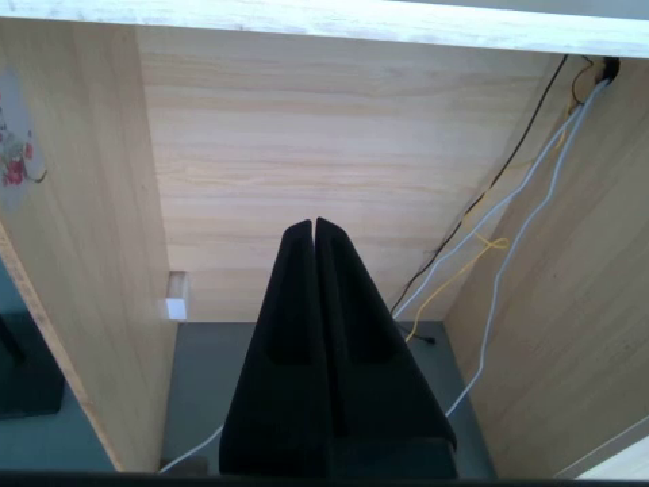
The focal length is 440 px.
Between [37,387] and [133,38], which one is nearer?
[133,38]

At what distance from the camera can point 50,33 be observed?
0.343m

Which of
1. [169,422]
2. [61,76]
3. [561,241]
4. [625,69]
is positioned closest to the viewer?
[61,76]

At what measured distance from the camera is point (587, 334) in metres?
0.761

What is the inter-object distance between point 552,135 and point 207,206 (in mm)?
616

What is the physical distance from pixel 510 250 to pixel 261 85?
1.911ft

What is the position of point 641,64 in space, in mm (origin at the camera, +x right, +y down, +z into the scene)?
(448, -255, 700)

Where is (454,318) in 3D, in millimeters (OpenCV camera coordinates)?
(308, 182, 1118)

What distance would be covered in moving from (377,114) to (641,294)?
46.2 centimetres

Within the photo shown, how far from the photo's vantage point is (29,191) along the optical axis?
0.307 m

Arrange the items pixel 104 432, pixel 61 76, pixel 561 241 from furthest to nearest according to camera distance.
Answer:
pixel 561 241, pixel 104 432, pixel 61 76

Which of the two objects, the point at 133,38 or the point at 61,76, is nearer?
the point at 61,76

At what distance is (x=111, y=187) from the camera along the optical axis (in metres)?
0.504

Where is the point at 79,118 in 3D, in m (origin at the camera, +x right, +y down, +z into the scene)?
(-0.228, -0.116, 0.403)

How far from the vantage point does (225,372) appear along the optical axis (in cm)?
101.3

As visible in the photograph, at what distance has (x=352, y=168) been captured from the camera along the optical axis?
0.836 m

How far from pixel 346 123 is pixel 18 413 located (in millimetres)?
855

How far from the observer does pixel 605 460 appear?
722 millimetres

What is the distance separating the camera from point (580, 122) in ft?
2.552

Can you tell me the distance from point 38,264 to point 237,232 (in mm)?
577

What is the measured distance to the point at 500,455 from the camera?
0.953 meters

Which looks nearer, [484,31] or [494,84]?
[484,31]

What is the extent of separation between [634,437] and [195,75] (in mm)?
815
